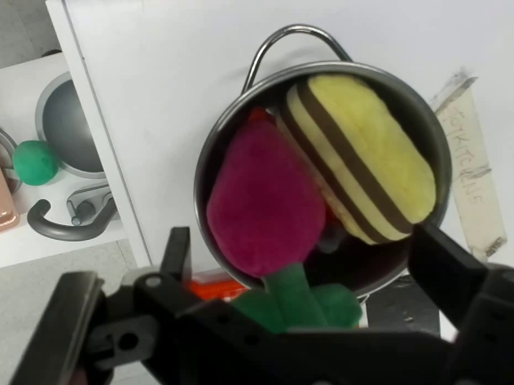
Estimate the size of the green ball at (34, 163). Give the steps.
Physical span ≈ 6.6 cm
Edge pixels: (22, 142), (46, 182)
Span in pixels = sqrt((46 - 22)^2 + (182 - 142)^2) = 47 px
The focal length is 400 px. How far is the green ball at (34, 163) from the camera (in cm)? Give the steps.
Depth = focal length * physical span / span in pixels = 400 * 6.6 / 47 = 56.2 cm
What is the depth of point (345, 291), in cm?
19.1
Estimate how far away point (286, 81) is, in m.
0.196
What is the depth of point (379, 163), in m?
0.171
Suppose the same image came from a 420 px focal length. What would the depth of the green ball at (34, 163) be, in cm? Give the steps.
Depth = focal length * physical span / span in pixels = 420 * 6.6 / 47 = 59.0 cm
